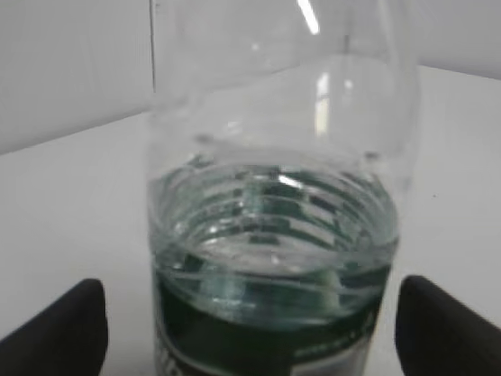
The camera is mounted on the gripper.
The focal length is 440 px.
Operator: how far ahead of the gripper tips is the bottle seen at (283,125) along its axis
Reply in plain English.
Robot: Counting only the direction the gripper points, the bottle seen at (283,125) is ahead of the jaw tips by 12.4 inches.
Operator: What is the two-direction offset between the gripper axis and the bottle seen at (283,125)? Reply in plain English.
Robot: The alignment correction needed for the bottle seen at (283,125) in gripper coordinates is 1.3 inches right and 1.1 inches down.
